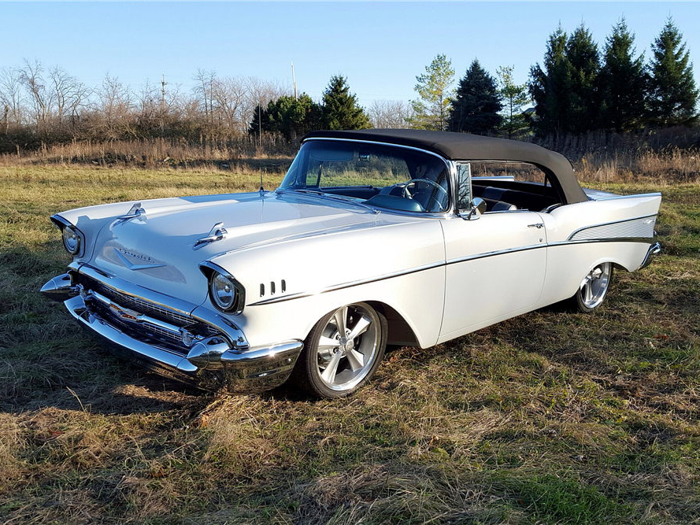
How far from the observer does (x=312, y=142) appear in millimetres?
4482

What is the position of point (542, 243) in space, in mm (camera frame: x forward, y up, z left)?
(4173, 136, -1381)

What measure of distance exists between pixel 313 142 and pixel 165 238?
68.3 inches

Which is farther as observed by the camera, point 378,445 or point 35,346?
point 35,346

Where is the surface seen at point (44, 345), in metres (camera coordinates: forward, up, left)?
(3.95, -0.56, 2.05)

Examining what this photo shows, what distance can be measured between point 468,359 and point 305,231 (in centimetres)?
153

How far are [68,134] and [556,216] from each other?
105 ft

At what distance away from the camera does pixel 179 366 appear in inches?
108

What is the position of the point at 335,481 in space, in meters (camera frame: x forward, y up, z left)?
(2.44, -0.91, 0.06)

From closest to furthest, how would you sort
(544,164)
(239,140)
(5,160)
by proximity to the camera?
(544,164)
(5,160)
(239,140)

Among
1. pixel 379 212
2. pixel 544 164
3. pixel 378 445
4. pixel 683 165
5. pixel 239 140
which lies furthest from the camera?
pixel 239 140

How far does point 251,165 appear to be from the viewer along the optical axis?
23633 millimetres

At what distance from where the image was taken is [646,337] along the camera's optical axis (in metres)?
4.36

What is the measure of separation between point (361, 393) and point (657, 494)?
61.3 inches

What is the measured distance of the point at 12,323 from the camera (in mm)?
4418

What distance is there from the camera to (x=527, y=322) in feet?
15.6

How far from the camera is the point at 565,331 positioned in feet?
14.8

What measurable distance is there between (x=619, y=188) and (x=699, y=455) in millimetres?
12342

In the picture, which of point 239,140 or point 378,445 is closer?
point 378,445

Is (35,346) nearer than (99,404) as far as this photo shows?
No

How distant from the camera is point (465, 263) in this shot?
361 cm

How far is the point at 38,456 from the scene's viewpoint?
2651 mm

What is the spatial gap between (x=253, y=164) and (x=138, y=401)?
22.0 meters
